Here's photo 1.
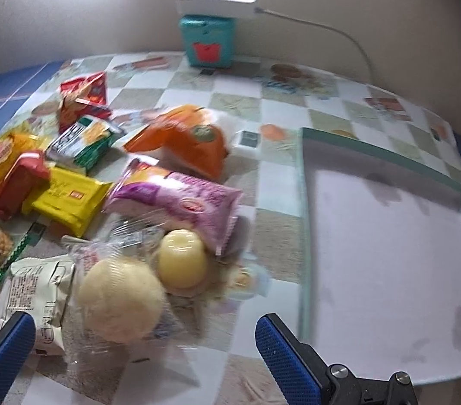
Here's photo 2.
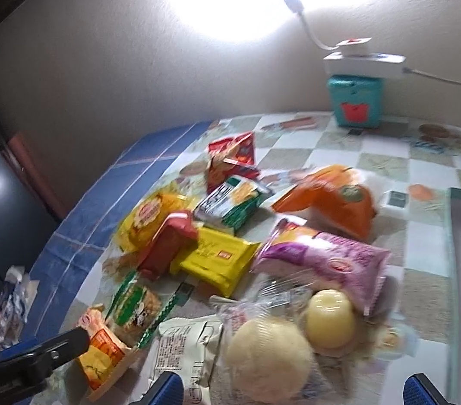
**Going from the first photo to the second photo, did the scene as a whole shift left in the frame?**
No

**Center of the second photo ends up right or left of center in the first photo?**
Left

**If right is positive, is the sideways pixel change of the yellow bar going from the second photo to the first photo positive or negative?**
Negative

